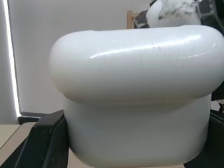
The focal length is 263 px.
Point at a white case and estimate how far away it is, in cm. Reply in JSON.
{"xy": [139, 77], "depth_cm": 7.2}
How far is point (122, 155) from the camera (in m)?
0.092
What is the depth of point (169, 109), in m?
0.084
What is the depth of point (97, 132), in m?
0.088
